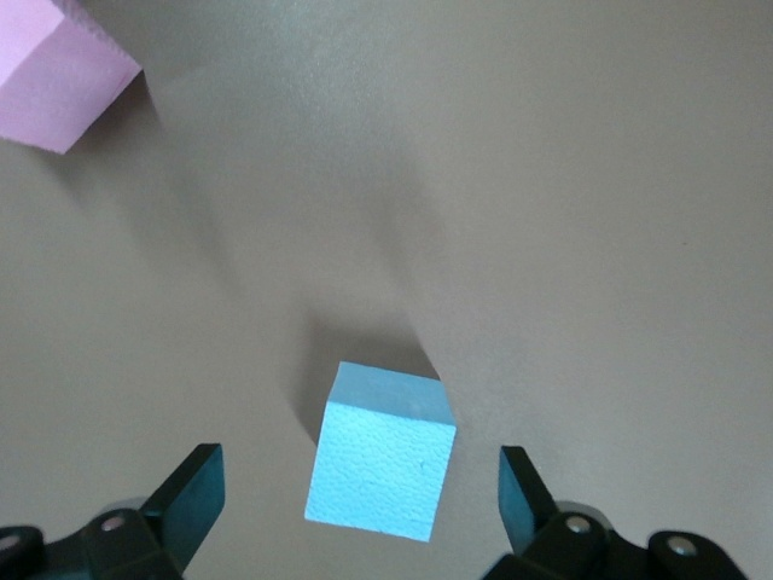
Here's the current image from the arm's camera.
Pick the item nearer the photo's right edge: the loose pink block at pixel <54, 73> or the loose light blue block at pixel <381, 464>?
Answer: the loose light blue block
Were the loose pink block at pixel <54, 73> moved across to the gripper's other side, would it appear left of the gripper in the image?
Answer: no
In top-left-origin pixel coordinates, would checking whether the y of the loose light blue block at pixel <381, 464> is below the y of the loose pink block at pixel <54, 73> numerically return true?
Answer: no
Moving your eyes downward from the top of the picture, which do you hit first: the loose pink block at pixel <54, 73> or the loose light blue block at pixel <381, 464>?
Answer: the loose pink block
